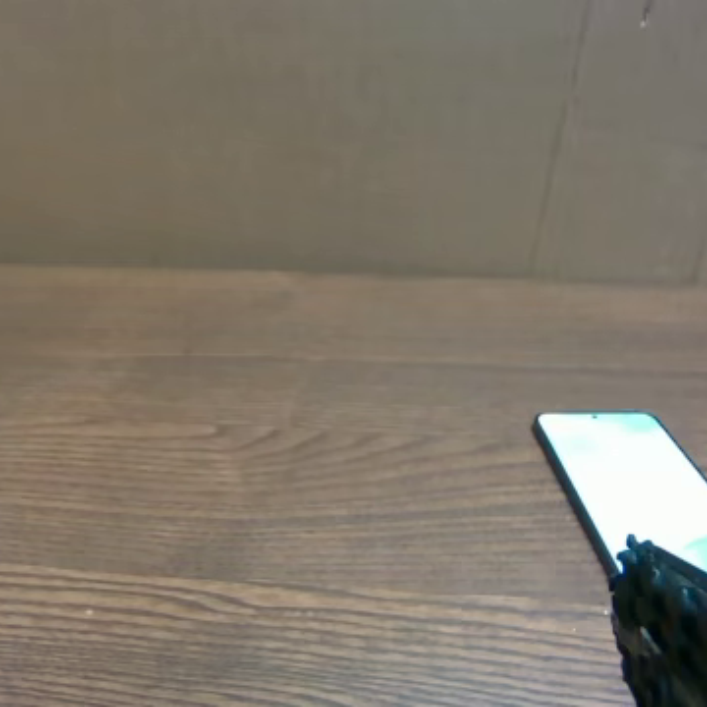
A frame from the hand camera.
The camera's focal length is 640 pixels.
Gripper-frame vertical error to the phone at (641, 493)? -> Move the gripper 0.142 m down.
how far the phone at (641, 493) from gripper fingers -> 0.313 m from the fingertips.
